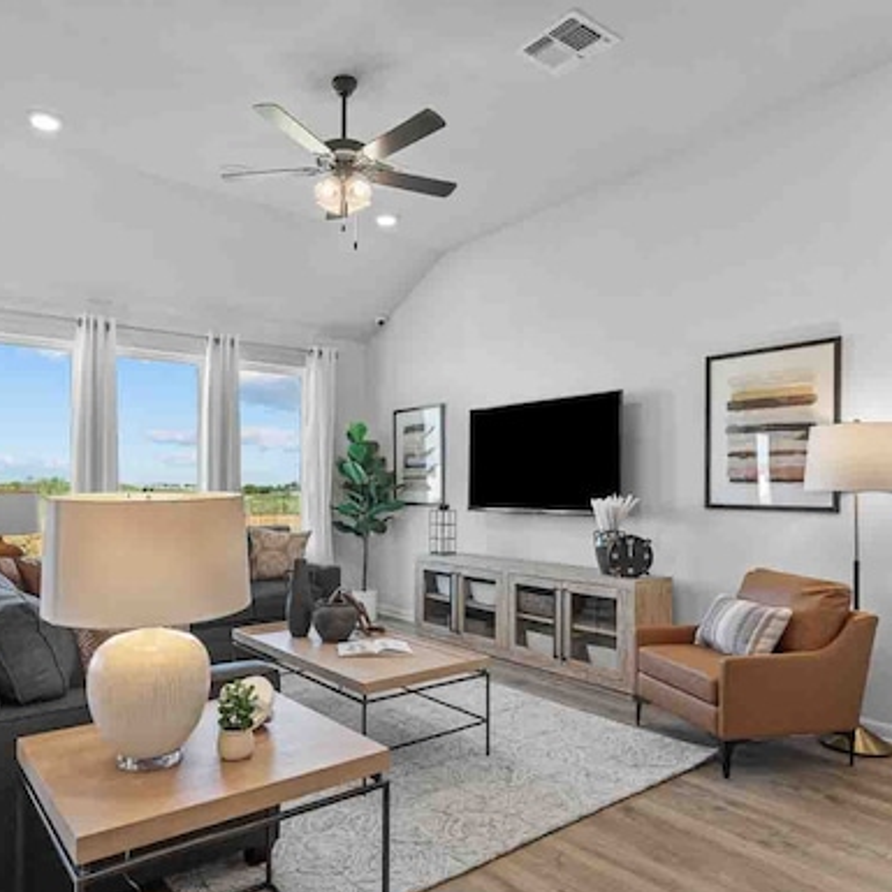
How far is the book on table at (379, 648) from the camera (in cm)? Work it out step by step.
Endpoints: (337, 649), (410, 645)
Real size ≈ 35.4 cm
Apparent size = √((410 - 337)² + (649 - 645)²) = 73 px
Focal length ≈ 720 px
Depth = focal length × real size / apparent size = 720 × 35.4 / 73 = 349.2 cm
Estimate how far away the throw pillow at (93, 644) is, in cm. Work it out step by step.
Endpoints: (118, 630), (82, 670)
Real size ≈ 17.5 cm
Apparent size = √((118 - 82)² + (670 - 630)²) = 54 px
Depth = focal length × real size / apparent size = 720 × 17.5 / 54 = 233.3 cm
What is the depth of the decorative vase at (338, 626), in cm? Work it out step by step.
Endpoints: (312, 623), (358, 623)
Real size ≈ 23.4 cm
Apparent size = 358 - 312 = 46 px
Depth = focal length × real size / apparent size = 720 × 23.4 / 46 = 366.3 cm
